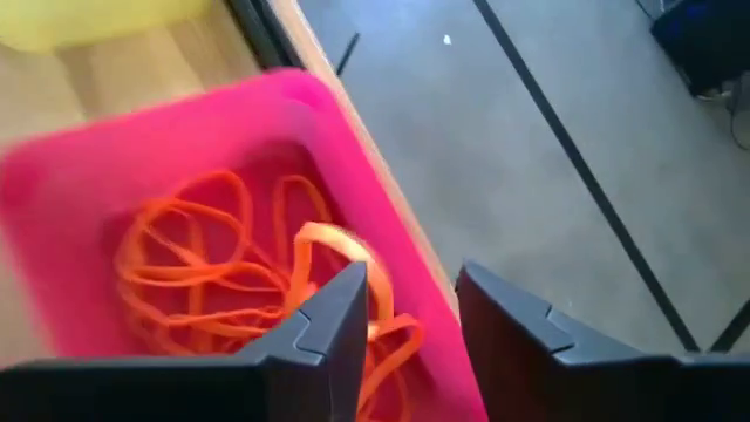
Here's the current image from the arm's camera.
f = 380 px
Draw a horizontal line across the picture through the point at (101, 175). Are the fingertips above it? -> No.
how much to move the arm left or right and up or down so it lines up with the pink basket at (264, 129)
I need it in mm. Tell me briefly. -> 71 mm left and 26 mm up.
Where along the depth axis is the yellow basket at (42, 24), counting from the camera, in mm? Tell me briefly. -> Looks like 175 mm.
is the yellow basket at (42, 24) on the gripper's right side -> no
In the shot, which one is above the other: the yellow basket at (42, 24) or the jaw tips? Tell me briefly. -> The yellow basket at (42, 24) appears above the jaw tips in the shot.
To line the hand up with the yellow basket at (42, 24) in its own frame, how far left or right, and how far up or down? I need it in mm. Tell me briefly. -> It's 168 mm left and 75 mm up.
